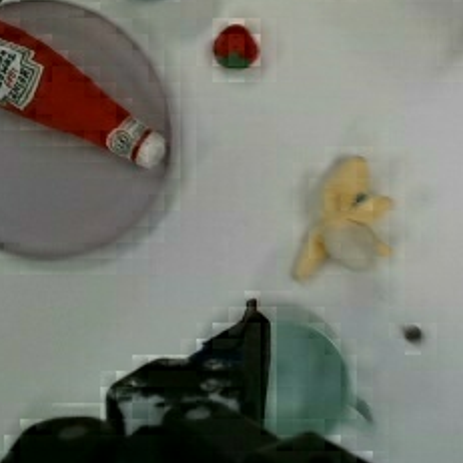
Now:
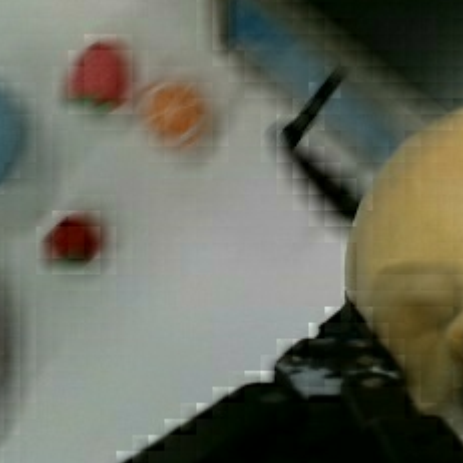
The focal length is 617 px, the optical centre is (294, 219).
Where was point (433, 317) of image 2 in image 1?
out of view
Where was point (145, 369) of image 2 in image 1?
out of view
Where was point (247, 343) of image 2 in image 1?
out of view
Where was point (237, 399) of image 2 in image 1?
on the gripper
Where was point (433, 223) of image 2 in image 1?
out of view
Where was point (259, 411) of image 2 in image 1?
on the gripper
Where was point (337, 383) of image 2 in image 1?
on the gripper
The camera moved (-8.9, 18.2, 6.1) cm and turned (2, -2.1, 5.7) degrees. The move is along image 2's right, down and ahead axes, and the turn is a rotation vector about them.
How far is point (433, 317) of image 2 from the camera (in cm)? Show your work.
Match in image 1: out of view, so can't triangulate
Depth by eye ≈ 15.0 cm
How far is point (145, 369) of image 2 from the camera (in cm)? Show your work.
Match in image 1: out of view, so can't triangulate
Depth by eye ≈ 53.0 cm
